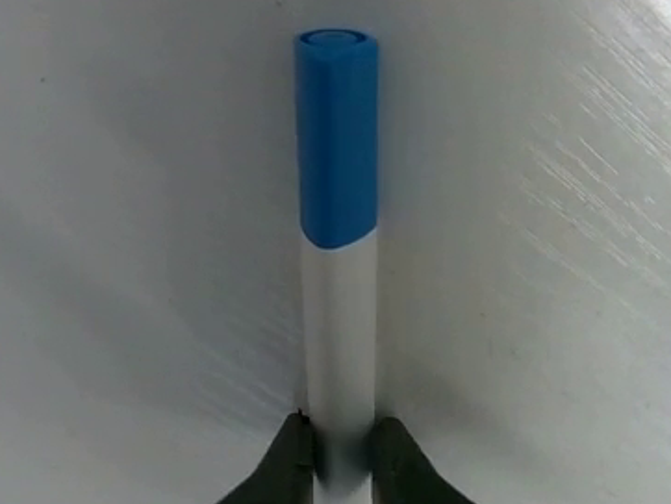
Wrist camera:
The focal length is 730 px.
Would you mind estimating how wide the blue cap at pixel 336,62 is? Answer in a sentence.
From the image, the width of the blue cap at pixel 336,62 is estimated at 1.2 centimeters.
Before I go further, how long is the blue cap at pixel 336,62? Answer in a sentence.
End to end, the blue cap at pixel 336,62 spans about 3.2 centimeters.
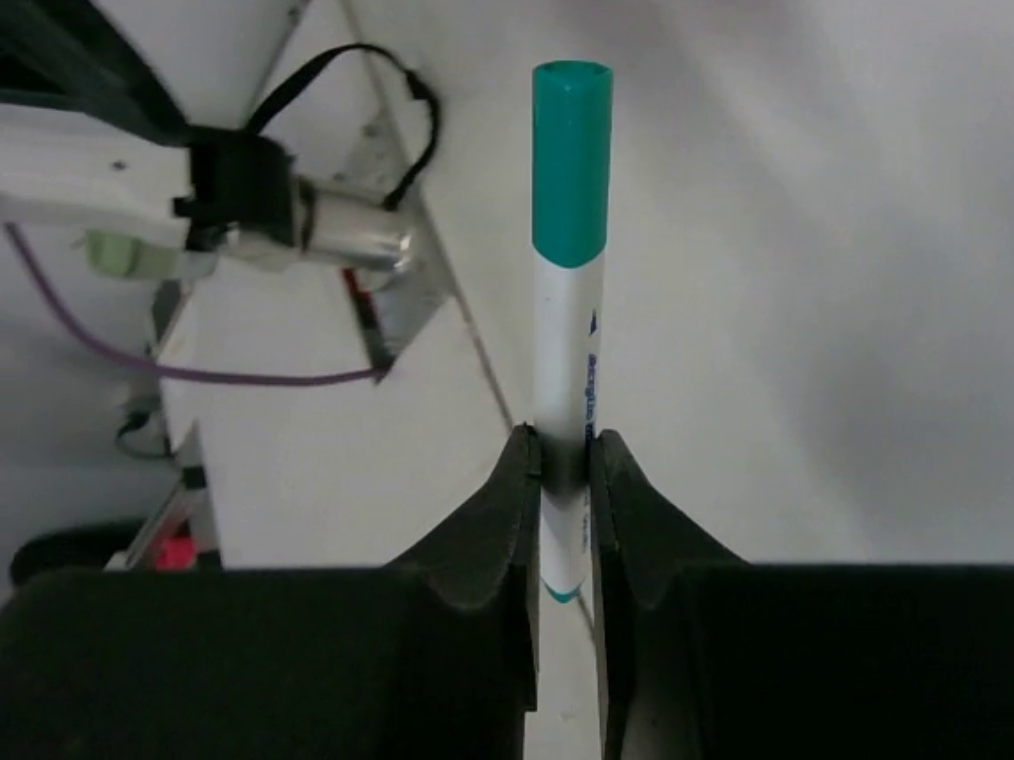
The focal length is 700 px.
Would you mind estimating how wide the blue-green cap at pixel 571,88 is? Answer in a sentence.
From the image, the width of the blue-green cap at pixel 571,88 is estimated at 1.2 centimeters.
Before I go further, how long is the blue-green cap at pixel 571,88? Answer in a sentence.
End to end, the blue-green cap at pixel 571,88 spans about 3.1 centimeters.
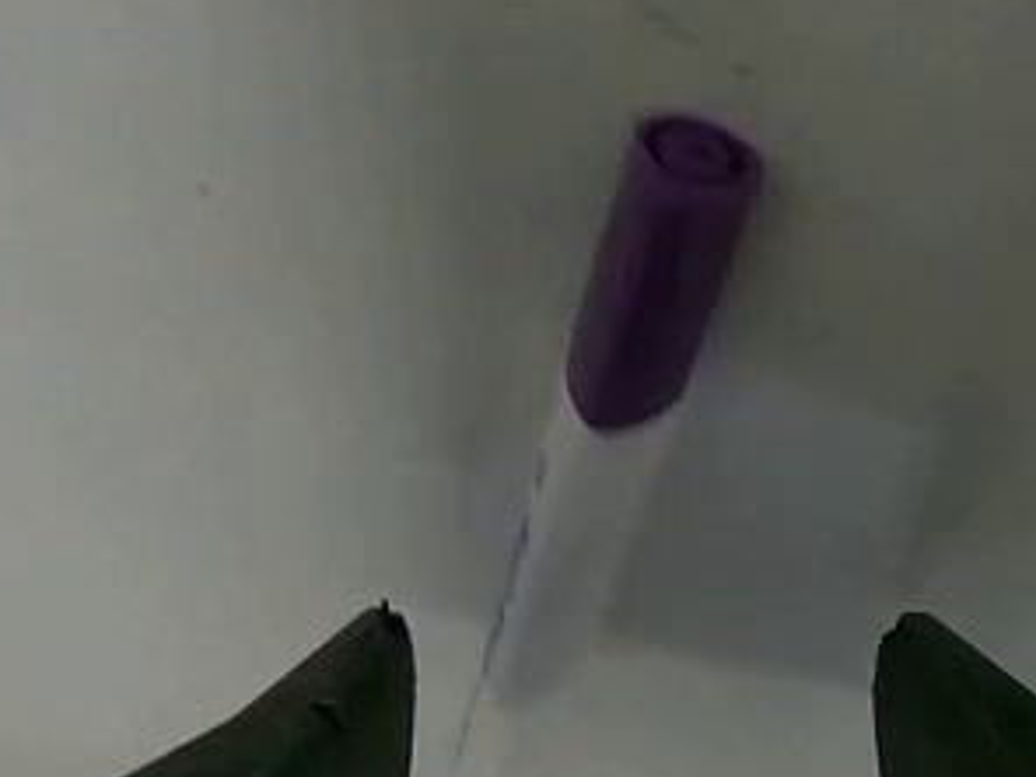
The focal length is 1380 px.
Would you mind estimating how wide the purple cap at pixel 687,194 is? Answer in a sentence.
From the image, the width of the purple cap at pixel 687,194 is estimated at 1.2 centimeters.
